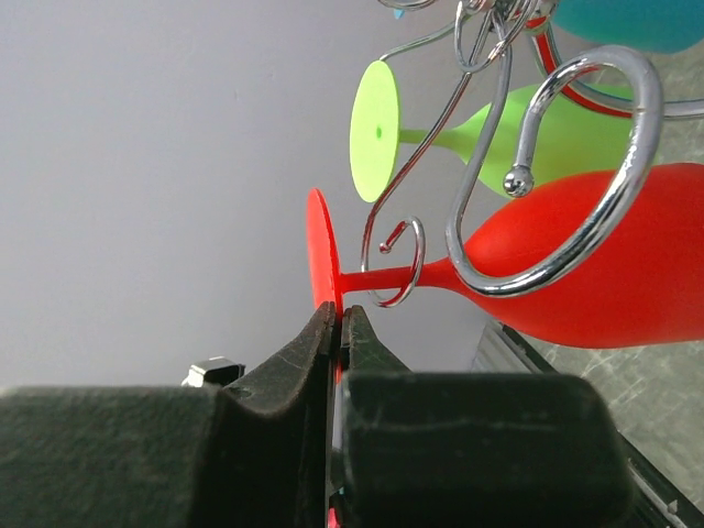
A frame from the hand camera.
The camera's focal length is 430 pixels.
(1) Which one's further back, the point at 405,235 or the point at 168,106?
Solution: the point at 405,235
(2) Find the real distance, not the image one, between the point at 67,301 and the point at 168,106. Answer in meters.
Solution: roughly 0.31 metres
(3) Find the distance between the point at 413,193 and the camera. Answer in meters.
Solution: roughly 0.63 metres
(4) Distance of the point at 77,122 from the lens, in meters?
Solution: roughly 0.53 metres
